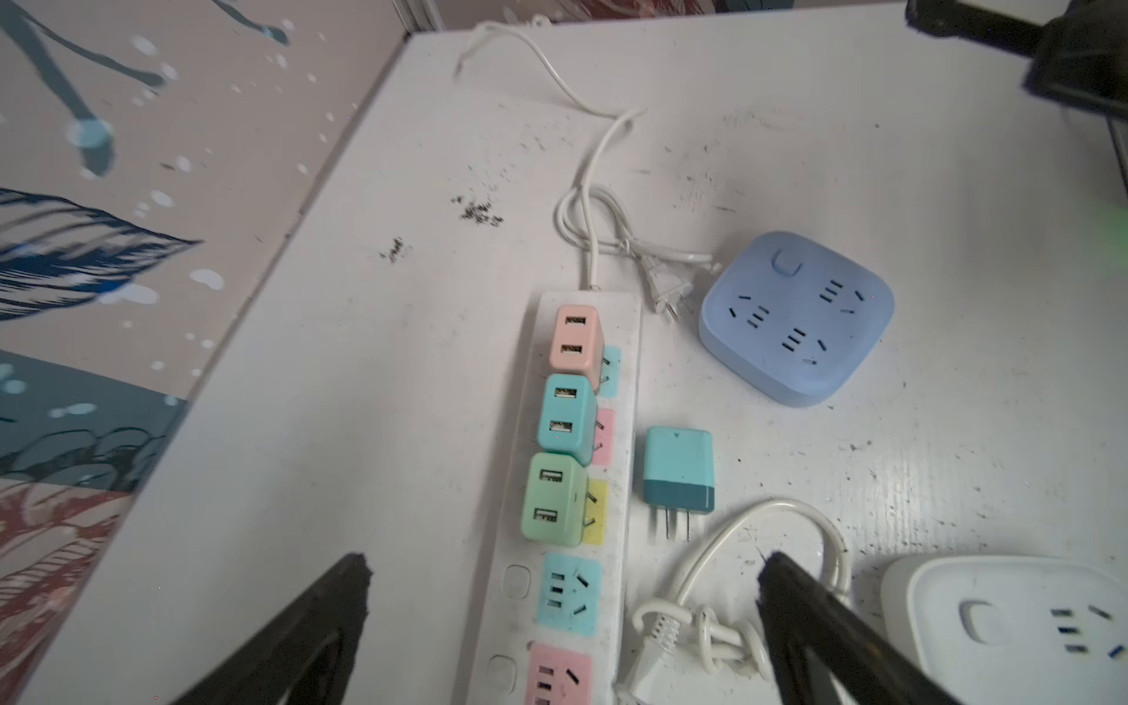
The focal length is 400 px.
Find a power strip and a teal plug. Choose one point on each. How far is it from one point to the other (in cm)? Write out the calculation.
Power strip: pixel (546, 654), depth ≈ 21.4 cm
Teal plug: pixel (679, 449), depth ≈ 24.4 cm
Offset across the image ≈ 12.5 cm
Depth offset = 24.4 - 21.4 = 3.0 cm
Straight-line distance = √(offset across the image² + depth offset²) = √(12.5² + 3.0²) = 12.9 cm
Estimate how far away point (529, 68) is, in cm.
47.3
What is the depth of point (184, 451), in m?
0.360
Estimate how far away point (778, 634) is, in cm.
8.7
